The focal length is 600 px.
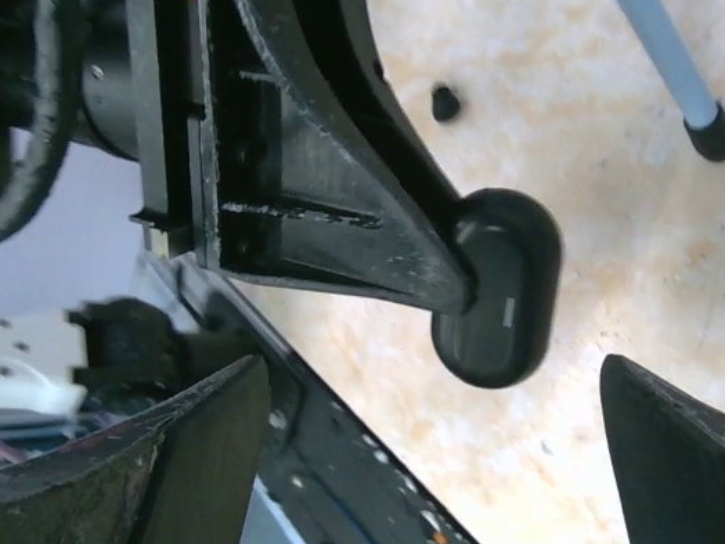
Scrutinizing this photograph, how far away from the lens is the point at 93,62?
19.7 centimetres

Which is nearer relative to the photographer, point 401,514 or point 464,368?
point 464,368

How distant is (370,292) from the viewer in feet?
0.617

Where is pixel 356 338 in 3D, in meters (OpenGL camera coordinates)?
(-0.003, -0.050, -0.458)

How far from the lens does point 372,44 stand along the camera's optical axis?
0.208 meters

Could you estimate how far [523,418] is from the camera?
331mm

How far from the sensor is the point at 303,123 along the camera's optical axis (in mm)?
178

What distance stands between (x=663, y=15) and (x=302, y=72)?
0.132 metres

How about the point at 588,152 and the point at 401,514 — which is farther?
the point at 401,514

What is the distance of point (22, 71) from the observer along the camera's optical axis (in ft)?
0.708

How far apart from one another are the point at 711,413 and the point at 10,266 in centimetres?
78.3

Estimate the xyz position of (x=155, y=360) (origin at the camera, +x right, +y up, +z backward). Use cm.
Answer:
(-15.6, -6.8, -48.5)

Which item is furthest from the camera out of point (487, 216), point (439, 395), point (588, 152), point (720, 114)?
point (439, 395)

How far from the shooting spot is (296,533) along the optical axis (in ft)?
1.604

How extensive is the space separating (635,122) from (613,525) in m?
0.205

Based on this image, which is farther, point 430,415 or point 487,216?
point 430,415

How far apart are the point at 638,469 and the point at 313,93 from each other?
5.02 inches

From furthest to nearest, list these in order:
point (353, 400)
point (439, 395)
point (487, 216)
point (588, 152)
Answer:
point (353, 400)
point (439, 395)
point (588, 152)
point (487, 216)

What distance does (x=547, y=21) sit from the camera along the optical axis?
34.0 cm

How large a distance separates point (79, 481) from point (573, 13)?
33.9 centimetres

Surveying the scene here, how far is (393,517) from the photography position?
1.336 ft

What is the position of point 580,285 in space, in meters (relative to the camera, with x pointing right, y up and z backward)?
(0.117, -0.007, -0.309)

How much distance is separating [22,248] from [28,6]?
1.957ft
